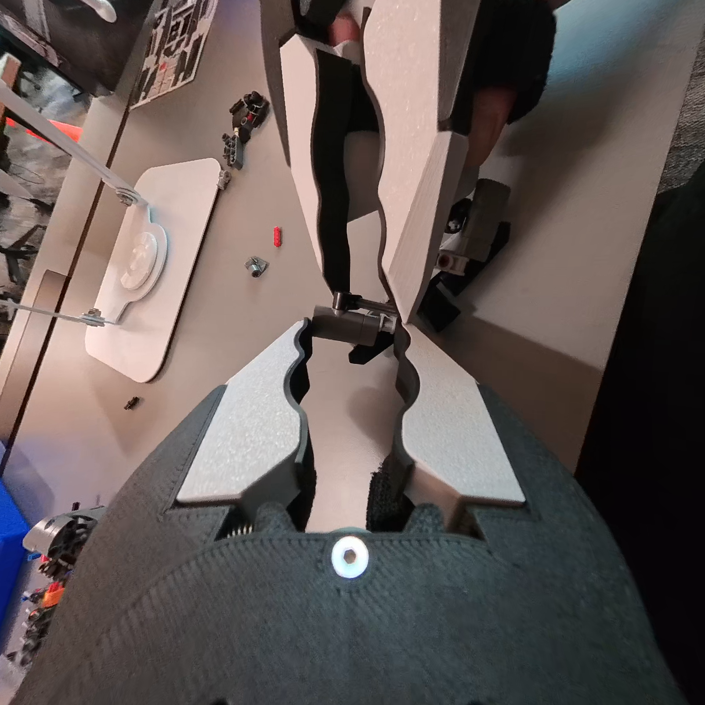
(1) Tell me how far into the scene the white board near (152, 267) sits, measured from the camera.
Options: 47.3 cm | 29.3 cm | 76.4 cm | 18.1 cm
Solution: 29.3 cm
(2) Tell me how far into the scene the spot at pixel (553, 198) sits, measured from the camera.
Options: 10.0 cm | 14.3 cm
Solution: 14.3 cm
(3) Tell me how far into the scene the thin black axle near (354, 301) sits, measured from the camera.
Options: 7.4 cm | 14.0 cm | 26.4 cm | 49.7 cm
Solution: 14.0 cm
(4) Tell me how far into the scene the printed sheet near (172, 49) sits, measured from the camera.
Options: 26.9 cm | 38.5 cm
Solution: 38.5 cm
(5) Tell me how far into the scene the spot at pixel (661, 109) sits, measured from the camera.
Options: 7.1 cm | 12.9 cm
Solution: 12.9 cm
